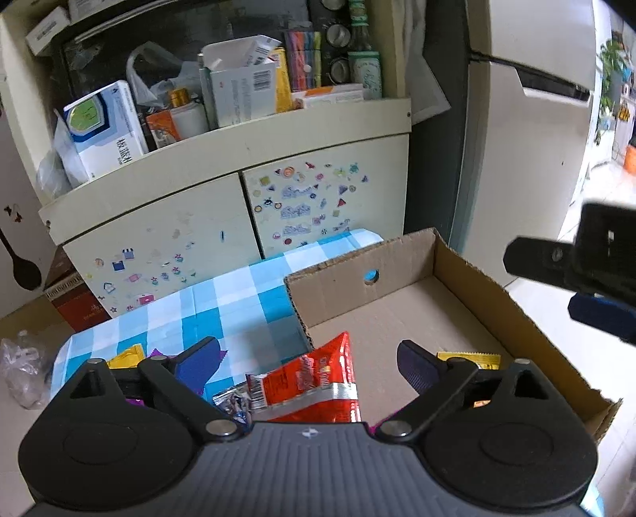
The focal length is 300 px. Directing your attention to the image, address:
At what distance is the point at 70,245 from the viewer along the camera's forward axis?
29.1cm

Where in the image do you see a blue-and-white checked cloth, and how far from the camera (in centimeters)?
[223, 306], 37.2 centimeters

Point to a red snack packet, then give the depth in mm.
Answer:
[318, 378], 180 mm

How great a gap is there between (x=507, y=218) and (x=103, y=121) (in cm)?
66.6

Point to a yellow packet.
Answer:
(476, 357)

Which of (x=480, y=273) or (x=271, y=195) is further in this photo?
(x=271, y=195)

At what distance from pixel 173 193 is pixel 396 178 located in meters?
0.332

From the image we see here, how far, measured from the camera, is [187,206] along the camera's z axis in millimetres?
339

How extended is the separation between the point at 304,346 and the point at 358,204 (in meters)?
0.241

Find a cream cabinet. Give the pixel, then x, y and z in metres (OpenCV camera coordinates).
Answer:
[239, 191], at (-0.089, -0.103, 0.357)

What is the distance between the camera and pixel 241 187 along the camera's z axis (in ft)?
1.169

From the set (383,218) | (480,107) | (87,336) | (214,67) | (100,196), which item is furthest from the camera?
(383,218)

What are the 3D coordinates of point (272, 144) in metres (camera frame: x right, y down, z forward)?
(-0.046, -0.158, 0.337)

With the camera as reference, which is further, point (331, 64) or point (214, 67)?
point (331, 64)

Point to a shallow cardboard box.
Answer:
(445, 286)

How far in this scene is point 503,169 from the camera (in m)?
0.382

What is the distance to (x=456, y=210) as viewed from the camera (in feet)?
1.527

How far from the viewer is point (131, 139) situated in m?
0.282

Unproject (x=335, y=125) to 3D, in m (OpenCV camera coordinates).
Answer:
(0.034, -0.192, 0.352)

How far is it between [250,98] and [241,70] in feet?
0.132

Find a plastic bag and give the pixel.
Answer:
(20, 370)

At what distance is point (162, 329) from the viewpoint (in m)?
0.354

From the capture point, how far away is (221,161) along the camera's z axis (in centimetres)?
32.4
